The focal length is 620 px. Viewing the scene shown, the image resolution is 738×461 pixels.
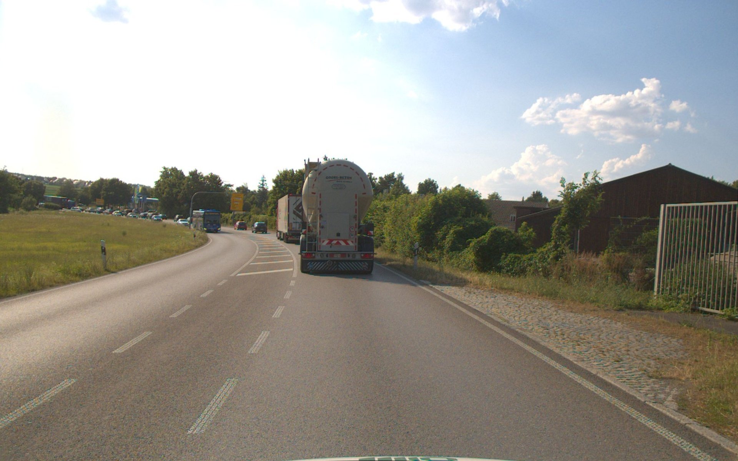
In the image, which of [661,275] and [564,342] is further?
[661,275]

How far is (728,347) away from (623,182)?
41321 millimetres

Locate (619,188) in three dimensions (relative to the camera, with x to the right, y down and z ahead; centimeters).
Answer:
(1893, -281, 4816)

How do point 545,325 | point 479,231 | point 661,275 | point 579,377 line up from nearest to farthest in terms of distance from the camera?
1. point 579,377
2. point 545,325
3. point 661,275
4. point 479,231

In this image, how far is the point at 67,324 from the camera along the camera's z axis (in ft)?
32.0

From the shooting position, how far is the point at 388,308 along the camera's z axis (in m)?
12.2

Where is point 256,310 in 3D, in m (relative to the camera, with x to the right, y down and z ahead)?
(-2.20, 1.47, 11.49)

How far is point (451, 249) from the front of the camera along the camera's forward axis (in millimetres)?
27767

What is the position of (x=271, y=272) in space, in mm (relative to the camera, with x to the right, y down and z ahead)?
(-3574, 1490, 21321)

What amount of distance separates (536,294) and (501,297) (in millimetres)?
1645

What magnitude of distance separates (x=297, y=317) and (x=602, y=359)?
5107 mm

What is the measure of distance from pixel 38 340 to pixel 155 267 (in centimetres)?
1494

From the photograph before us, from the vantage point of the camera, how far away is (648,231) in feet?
58.1

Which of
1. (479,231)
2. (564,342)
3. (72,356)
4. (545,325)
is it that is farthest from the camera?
(479,231)

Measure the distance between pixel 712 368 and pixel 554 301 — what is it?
7968 mm

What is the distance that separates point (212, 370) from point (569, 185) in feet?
50.7

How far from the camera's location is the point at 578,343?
890cm

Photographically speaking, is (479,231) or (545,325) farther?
(479,231)

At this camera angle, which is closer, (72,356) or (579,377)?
(579,377)

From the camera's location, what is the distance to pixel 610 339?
9438 mm

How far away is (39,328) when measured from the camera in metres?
9.32

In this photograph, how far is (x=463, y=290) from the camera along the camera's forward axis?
16171 mm

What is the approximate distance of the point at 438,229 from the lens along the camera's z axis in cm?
2949
